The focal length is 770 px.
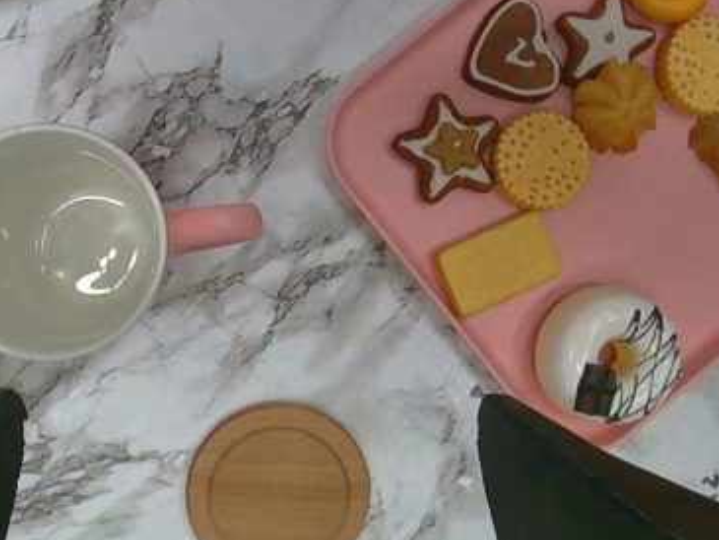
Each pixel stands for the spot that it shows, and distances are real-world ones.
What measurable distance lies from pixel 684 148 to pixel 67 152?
300mm

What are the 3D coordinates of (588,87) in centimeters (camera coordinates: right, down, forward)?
(10.9, -8.7, 38.8)

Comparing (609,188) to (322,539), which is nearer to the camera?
(322,539)

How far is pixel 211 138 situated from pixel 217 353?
0.340 ft

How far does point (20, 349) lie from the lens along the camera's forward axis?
0.257 metres

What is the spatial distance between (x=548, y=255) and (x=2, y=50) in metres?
0.278

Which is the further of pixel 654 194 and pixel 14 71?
pixel 654 194

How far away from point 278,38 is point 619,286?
203 millimetres

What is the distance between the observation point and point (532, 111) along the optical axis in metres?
0.385

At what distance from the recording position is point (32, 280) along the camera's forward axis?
0.330 m

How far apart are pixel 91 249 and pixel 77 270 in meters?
0.012

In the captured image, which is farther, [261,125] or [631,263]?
[631,263]

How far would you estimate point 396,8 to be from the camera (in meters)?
0.385

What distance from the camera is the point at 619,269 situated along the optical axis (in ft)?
1.326

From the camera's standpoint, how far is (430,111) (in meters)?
0.377

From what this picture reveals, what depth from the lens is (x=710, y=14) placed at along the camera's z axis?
409mm

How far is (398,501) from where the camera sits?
1.273ft

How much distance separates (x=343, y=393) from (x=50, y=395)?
0.469 ft

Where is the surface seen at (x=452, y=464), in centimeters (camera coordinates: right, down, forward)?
(4.6, 9.8, 39.3)

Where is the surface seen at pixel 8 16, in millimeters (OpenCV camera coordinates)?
(-164, -119, 352)

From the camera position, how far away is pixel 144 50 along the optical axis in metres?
0.364
